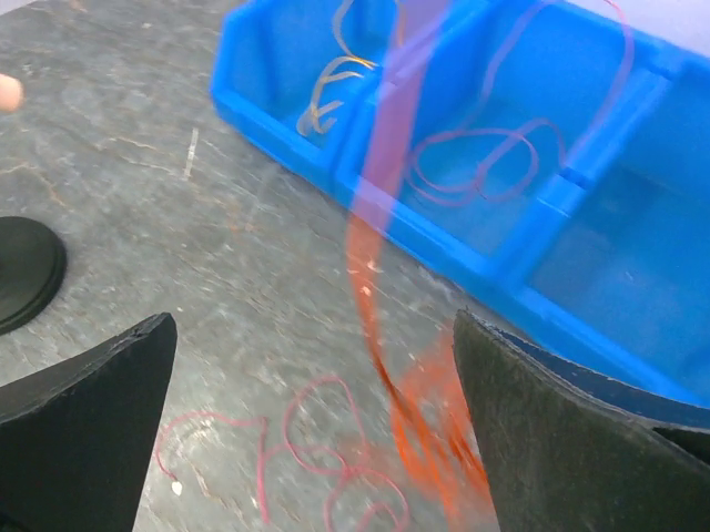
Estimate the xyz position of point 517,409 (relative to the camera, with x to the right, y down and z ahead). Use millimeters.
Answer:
(35, 31, 106)

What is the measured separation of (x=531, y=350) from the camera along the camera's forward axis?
0.372ft

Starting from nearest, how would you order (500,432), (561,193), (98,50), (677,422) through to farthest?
1. (677,422)
2. (500,432)
3. (561,193)
4. (98,50)

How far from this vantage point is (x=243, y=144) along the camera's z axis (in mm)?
480

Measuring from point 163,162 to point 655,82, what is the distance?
16.77 inches

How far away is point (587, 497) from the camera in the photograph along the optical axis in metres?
0.080

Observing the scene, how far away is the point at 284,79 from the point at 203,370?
30.9 centimetres

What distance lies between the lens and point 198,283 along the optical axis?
0.401m

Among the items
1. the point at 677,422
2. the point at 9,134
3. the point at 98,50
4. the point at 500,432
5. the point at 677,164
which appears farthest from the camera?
the point at 98,50

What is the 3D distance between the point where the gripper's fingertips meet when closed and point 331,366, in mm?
229

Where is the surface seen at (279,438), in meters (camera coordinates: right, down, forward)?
(-0.055, 0.124, 0.341)

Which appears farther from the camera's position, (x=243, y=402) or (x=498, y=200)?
(x=498, y=200)

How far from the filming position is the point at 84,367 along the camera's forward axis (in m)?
0.094

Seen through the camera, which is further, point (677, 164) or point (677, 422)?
point (677, 164)

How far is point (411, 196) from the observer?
17.73 inches

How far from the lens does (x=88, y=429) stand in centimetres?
9.0

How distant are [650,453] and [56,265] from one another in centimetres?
44.0

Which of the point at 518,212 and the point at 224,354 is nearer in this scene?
the point at 224,354

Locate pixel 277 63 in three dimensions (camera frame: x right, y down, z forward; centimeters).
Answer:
(-7.8, -20.4, 47.6)

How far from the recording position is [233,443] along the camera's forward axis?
338 millimetres

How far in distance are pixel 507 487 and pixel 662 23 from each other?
507mm

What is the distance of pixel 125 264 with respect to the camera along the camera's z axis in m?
0.407

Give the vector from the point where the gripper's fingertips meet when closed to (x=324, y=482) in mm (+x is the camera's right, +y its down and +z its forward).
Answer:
(-8, 132, 179)

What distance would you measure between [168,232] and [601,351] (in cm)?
35.7

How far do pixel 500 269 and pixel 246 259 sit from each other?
209 mm

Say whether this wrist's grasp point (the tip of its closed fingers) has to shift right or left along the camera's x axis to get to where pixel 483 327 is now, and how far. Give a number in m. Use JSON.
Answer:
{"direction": "right", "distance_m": 0.047}

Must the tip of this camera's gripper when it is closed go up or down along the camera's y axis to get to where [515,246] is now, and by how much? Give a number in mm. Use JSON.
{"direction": "up", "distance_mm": 31}
